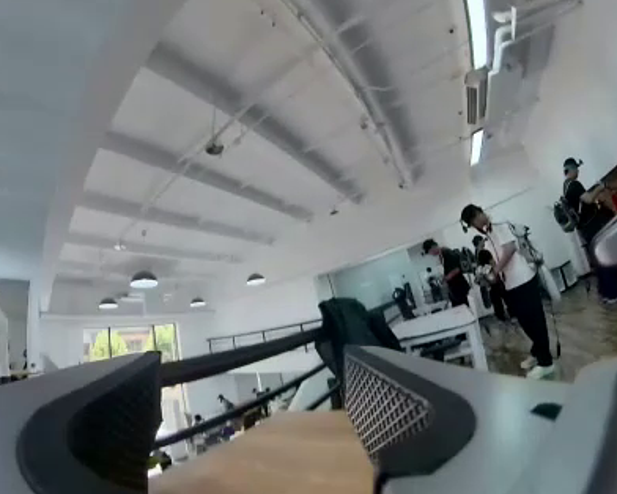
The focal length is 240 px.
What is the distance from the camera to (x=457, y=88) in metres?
3.035

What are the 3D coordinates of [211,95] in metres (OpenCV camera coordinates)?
(-1.049, -1.766, 2.297)

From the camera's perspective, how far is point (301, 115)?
314.3cm

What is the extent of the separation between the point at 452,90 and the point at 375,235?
362.0cm

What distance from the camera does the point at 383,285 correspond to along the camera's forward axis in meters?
6.236

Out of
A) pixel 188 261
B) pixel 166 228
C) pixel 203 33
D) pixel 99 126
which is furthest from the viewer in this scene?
pixel 188 261

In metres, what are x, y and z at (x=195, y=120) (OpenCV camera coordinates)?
(-1.445, -1.714, 2.705)

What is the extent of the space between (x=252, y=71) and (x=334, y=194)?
12.823ft

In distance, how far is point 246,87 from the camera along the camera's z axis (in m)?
2.449

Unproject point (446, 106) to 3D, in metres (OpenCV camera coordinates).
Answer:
(2.298, -2.201, 3.380)

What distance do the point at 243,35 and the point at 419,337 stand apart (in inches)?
123.24

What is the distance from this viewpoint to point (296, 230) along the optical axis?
7014 millimetres

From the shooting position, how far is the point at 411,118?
11.677ft

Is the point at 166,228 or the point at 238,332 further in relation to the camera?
the point at 238,332

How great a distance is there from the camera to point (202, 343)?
733.5 cm

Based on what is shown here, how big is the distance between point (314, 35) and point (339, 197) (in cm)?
436.6

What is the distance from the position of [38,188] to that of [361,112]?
5.177 m

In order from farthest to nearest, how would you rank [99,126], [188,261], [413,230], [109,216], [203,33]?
[188,261]
[413,230]
[109,216]
[203,33]
[99,126]

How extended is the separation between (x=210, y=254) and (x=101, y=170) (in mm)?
4114

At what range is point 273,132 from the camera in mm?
3293

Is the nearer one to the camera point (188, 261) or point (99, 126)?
point (99, 126)

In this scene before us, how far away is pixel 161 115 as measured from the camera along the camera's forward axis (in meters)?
2.428

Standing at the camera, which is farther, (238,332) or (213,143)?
(238,332)
